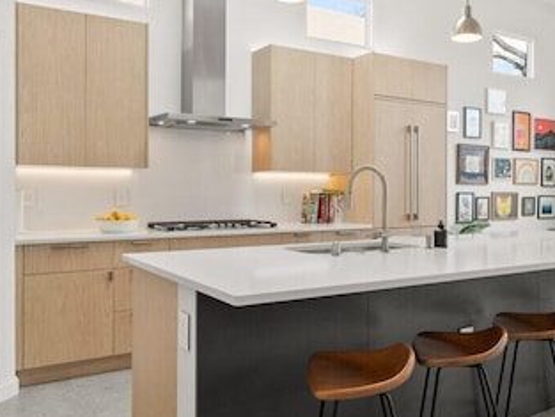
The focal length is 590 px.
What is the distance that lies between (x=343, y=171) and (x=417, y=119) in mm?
913

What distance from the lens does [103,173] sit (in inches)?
178

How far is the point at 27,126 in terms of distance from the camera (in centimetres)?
391

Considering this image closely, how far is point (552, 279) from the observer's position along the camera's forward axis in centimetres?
314

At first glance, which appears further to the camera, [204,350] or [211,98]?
[211,98]

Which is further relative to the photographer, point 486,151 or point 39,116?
point 486,151

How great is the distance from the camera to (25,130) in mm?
3906

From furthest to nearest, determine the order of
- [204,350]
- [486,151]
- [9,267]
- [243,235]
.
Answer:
[486,151] > [243,235] > [9,267] > [204,350]

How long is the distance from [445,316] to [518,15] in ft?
18.7

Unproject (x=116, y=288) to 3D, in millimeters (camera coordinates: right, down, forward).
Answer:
(-1060, 525, 3983)

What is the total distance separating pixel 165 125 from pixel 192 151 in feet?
1.08

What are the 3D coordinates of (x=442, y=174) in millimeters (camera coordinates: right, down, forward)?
(1636, -336, 5682)

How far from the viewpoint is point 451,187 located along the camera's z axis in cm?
651

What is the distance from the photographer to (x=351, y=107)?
5403 mm

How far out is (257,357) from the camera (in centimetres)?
220

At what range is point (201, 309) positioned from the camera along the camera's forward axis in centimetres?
207

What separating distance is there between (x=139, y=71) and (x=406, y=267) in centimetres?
279

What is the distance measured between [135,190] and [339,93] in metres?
2.00

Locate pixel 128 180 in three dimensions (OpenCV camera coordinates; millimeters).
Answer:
(-1142, -224, 4622)

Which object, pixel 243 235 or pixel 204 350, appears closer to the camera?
pixel 204 350

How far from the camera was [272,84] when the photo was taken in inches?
192

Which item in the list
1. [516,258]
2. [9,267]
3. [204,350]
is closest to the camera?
[204,350]

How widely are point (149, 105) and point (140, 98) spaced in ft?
1.21
